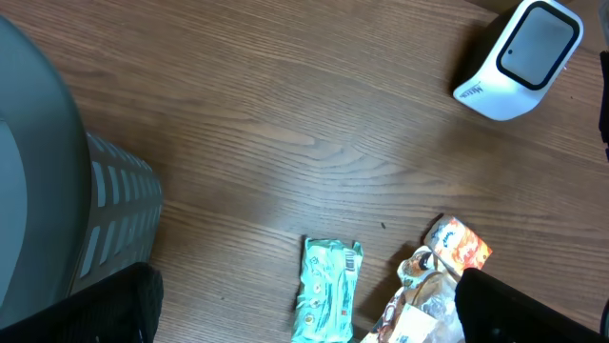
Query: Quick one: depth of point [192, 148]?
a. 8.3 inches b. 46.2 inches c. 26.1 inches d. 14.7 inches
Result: d
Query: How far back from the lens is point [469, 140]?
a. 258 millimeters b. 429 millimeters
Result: b
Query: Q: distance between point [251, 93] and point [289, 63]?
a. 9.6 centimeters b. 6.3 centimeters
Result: b
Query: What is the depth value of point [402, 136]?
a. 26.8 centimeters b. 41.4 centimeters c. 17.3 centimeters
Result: b
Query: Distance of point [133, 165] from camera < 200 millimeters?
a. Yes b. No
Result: b
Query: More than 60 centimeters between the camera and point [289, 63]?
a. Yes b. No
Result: b
